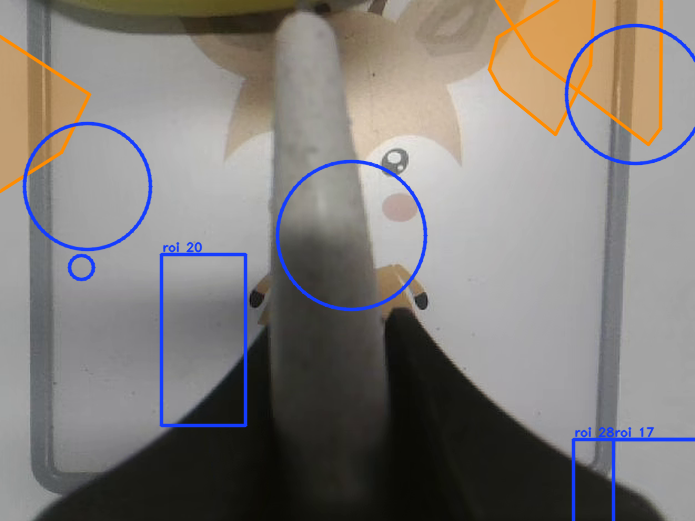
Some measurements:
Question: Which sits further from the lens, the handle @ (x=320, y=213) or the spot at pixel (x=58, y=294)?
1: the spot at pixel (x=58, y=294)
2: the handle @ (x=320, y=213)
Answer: 1

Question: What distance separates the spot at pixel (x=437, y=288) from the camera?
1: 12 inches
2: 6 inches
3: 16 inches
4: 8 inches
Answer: 4

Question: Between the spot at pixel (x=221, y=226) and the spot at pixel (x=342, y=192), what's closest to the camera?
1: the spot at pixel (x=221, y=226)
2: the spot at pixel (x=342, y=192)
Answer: 2

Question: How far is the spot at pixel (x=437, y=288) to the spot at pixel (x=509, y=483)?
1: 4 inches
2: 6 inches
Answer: 2

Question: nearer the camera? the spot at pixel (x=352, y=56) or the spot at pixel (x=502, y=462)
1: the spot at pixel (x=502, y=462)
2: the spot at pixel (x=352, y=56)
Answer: 1

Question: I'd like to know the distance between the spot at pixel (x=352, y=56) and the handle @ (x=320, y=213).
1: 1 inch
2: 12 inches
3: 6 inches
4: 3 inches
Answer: 3

